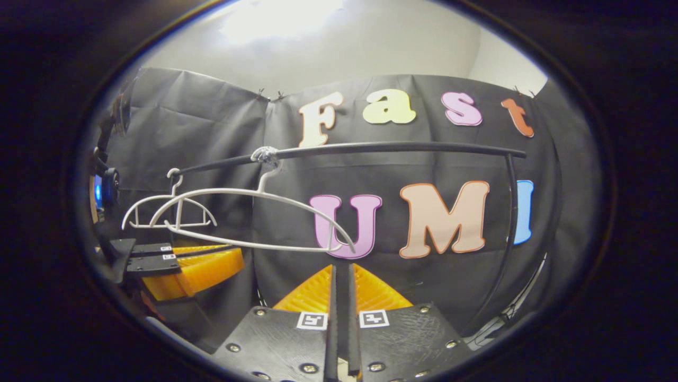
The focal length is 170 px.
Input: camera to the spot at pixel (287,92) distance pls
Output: 94.9 centimetres
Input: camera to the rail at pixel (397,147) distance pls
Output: 24.1 centimetres
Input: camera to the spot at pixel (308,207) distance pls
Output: 28.6 centimetres
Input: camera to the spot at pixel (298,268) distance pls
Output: 63.4 centimetres
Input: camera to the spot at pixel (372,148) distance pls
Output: 24.8 centimetres
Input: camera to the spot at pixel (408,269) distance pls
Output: 52.4 centimetres
